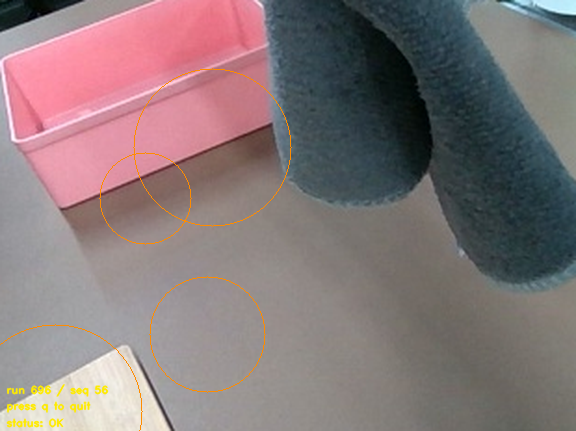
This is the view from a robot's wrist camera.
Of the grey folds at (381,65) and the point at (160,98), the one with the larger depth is the point at (160,98).
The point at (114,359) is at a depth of 61.1 centimetres.
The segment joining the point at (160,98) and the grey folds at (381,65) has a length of 64.2 centimetres.
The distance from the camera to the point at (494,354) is 53.8 centimetres.
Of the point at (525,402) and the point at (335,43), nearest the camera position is the point at (335,43).
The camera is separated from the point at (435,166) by 20.4 centimetres.
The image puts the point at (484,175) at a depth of 19.4 centimetres.
